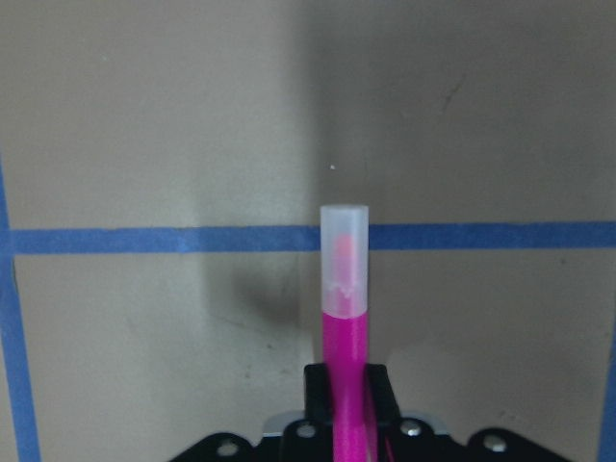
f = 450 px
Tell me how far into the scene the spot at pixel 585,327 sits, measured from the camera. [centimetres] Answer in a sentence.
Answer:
In camera coordinates, the spot at pixel 585,327 has a depth of 18 cm.
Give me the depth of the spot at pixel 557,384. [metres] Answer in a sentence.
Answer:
Seen from the camera, the spot at pixel 557,384 lies at a depth of 0.19 m.
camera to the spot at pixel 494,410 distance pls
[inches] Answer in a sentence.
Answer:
The estimated depth of the spot at pixel 494,410 from the camera is 7 in.
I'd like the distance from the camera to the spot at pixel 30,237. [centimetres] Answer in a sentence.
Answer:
Looking through the camera, the spot at pixel 30,237 is about 18 cm away.
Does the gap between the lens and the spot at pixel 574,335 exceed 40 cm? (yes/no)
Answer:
no
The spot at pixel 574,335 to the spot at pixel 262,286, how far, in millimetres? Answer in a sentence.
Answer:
The vector from the spot at pixel 574,335 to the spot at pixel 262,286 has a length of 130 mm.
